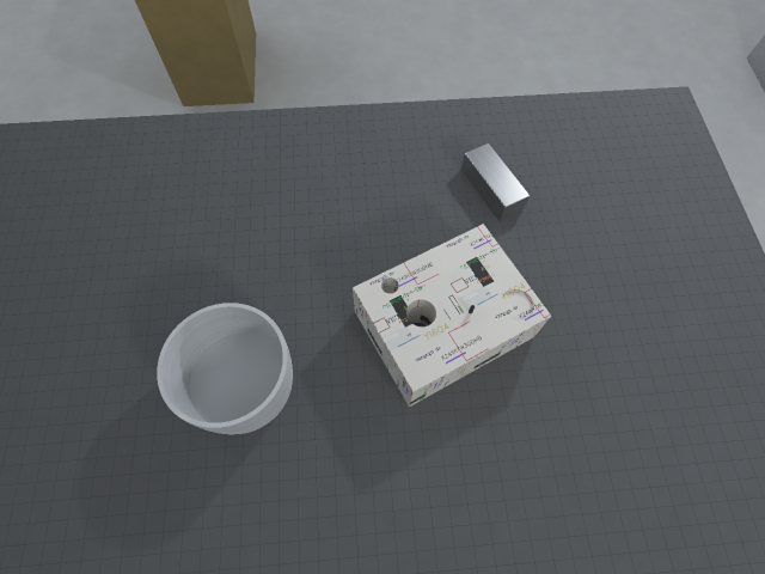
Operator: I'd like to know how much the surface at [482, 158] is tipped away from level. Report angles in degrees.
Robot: 0°
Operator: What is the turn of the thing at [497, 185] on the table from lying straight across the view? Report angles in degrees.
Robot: 62°
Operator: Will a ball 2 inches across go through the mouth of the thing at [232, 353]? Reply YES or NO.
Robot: YES
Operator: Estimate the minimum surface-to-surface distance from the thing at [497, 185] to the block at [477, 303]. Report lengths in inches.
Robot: 2 inches
